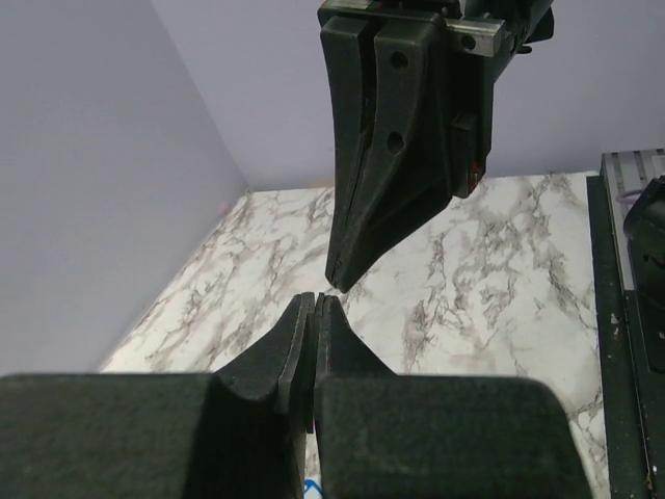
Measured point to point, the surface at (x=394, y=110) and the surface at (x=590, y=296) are 17 inches apart.
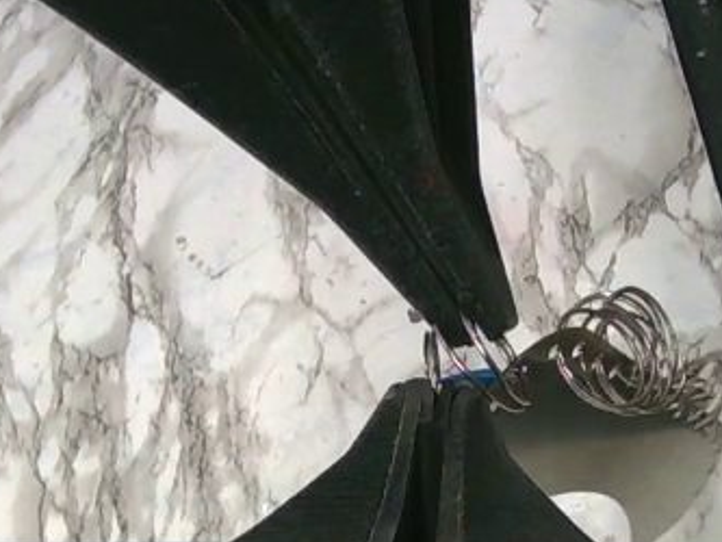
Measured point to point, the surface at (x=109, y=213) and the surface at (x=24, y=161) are 4 inches apart.
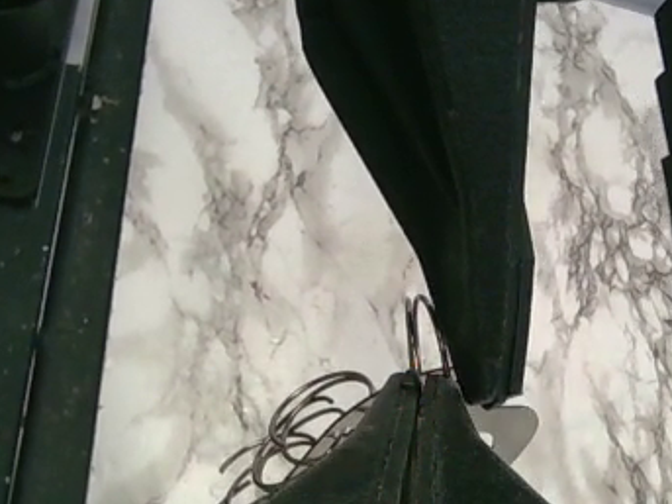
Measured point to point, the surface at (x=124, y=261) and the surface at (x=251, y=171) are 4 inches apart.
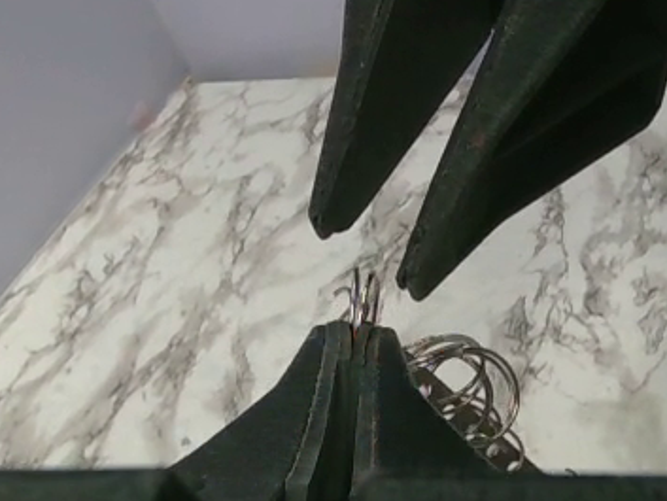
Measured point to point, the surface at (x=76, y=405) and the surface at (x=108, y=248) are 7 inches apart.
